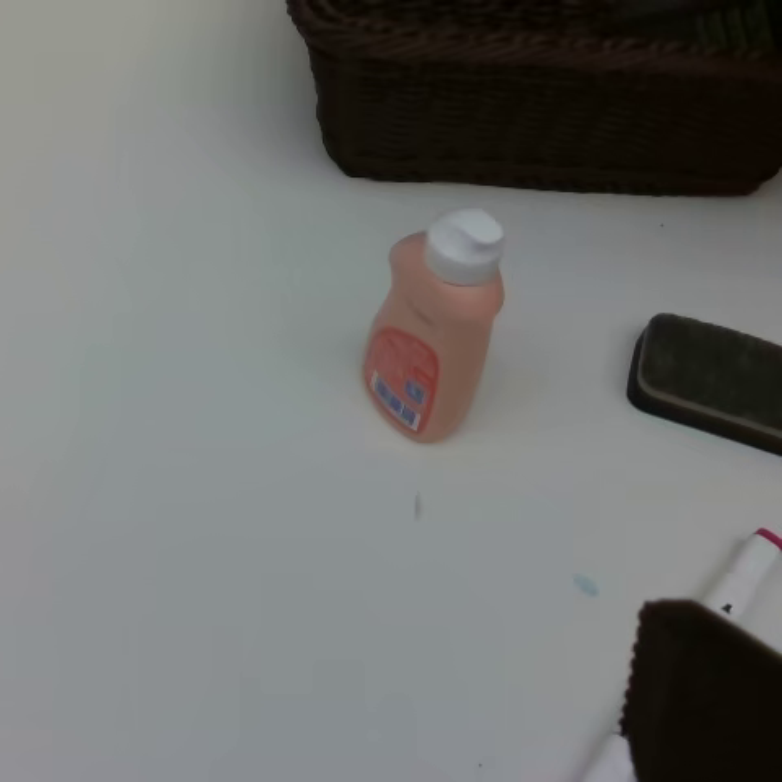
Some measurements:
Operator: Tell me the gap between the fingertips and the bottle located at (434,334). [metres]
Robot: 0.268 metres.
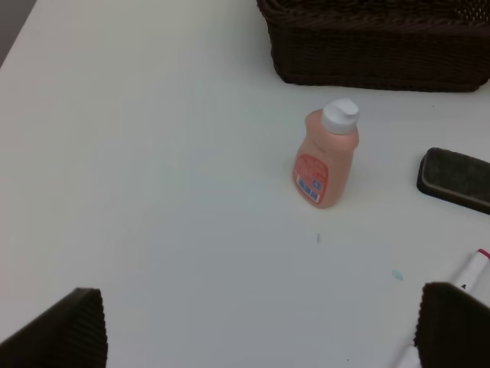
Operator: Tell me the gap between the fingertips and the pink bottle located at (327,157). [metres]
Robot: 0.253 metres.
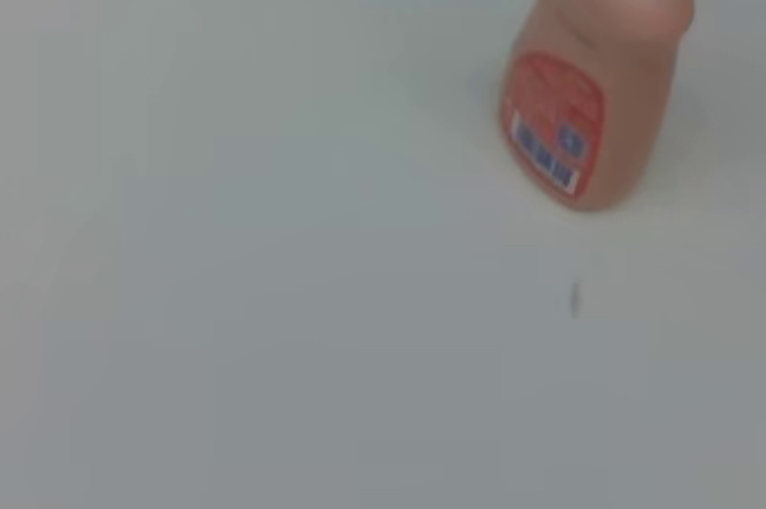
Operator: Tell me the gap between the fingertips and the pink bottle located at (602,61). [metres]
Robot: 0.253 metres.
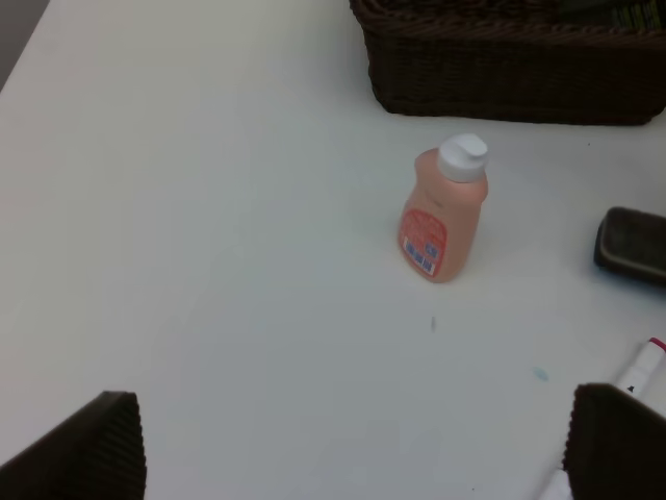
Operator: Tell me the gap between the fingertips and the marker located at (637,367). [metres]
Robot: 0.329 metres.
